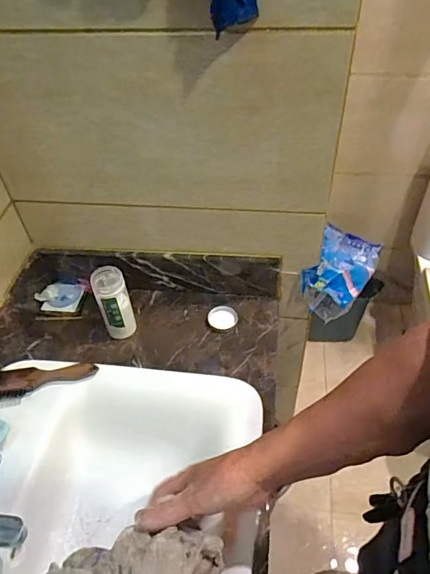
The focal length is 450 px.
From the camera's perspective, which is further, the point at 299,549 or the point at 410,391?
the point at 299,549

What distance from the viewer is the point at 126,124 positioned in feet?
2.35

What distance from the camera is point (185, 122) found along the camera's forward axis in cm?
71.2

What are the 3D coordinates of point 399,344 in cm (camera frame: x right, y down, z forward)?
(18.5, 5.8, 45.6)

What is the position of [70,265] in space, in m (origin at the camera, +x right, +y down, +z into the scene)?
(-0.302, -0.045, 0.949)

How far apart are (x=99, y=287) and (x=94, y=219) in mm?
135

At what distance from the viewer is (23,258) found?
92.8 cm

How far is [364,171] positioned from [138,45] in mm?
891

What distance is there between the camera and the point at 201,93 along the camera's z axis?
67.5cm

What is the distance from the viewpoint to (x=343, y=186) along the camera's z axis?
1359mm

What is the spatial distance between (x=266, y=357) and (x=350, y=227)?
0.76 meters

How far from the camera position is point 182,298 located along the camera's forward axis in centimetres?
95.0

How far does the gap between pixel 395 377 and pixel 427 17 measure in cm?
105.0

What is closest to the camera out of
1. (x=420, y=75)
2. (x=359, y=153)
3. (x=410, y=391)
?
(x=410, y=391)

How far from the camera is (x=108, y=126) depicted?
721 millimetres

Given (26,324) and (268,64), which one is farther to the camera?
(26,324)

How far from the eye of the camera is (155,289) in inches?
37.78

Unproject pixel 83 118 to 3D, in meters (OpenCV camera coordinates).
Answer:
(-0.207, -0.267, 0.716)

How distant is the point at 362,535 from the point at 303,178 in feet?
3.23

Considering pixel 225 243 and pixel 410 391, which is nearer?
pixel 410 391

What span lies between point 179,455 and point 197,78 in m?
0.56

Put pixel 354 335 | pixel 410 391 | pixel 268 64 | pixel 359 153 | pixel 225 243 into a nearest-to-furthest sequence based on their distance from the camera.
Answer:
pixel 410 391, pixel 268 64, pixel 225 243, pixel 359 153, pixel 354 335

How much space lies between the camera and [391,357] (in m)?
0.45
